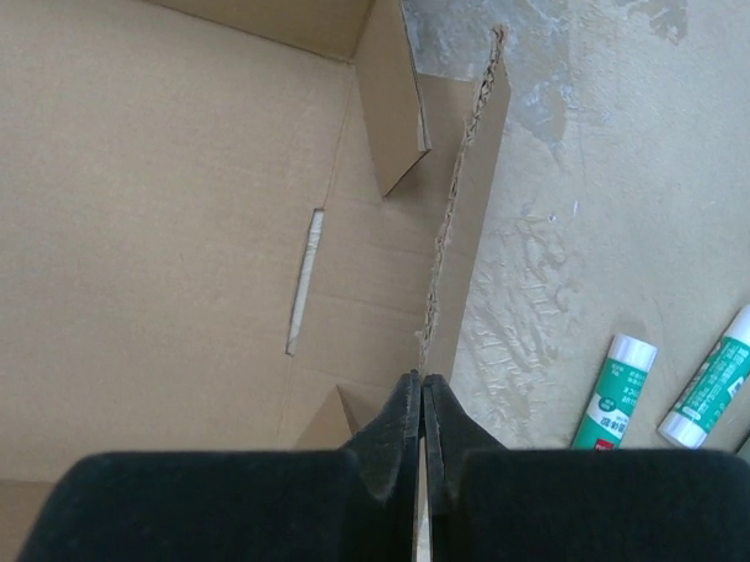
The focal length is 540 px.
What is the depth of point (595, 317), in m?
0.26
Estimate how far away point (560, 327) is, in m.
0.25
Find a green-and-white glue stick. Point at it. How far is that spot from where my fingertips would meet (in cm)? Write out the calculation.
Where the fingertips would meet: at (423, 369), depth ≈ 14.8 cm
Green-and-white glue stick: at (632, 353), depth ≈ 24.4 cm
Ahead = object depth − fingertip depth = 24.4 − 14.8 = 9.6 cm
Right of the fingertips ≈ 9.4 cm
Down from the fingertips ≈ 1.0 cm
Distance = √(ahead² + right² + down²) = √(9.6² + 9.4² + 1.0²) = 13.5 cm
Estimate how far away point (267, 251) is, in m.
0.21
